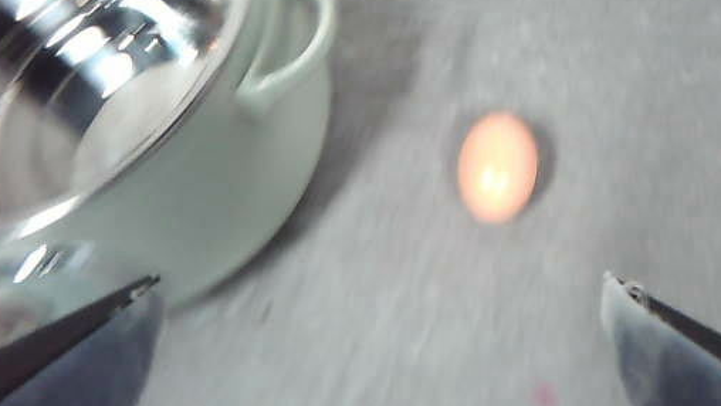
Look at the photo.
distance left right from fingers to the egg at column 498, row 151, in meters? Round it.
right: 0.05 m

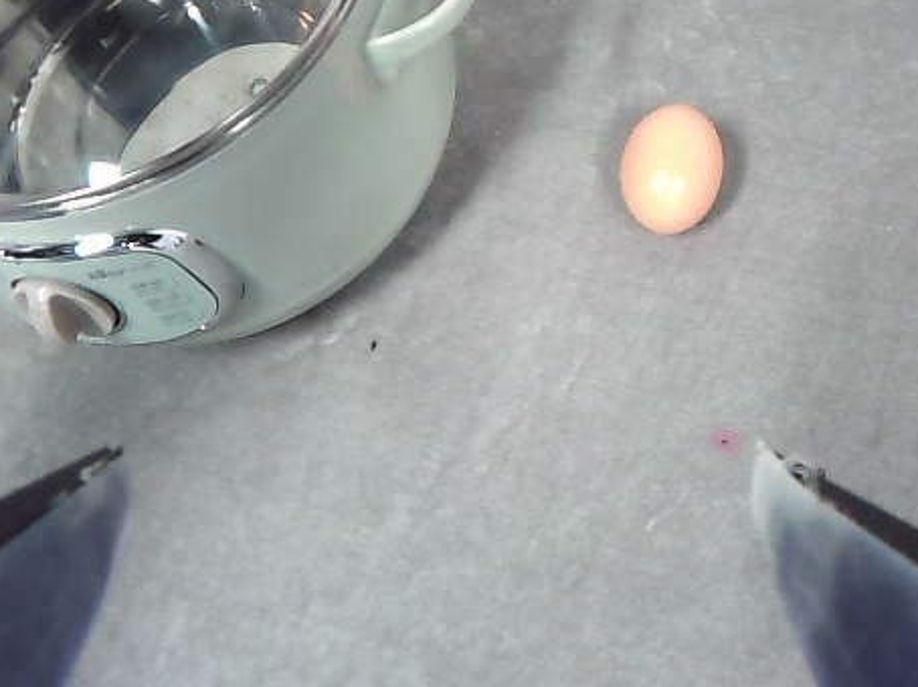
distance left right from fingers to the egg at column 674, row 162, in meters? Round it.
right: 0.09 m

